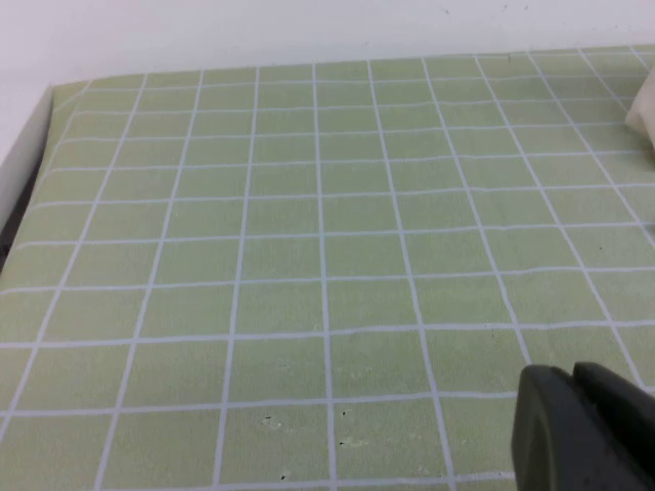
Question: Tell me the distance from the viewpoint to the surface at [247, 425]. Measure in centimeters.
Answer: Approx. 28.0 cm.

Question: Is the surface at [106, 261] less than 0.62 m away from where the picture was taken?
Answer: Yes.

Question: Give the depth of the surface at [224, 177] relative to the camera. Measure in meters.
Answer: Approx. 0.432 m.

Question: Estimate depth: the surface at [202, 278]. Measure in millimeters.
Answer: Approx. 353 mm.

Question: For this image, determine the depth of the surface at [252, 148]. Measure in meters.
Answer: Approx. 0.461 m.

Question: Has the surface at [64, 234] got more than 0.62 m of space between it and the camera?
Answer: No.

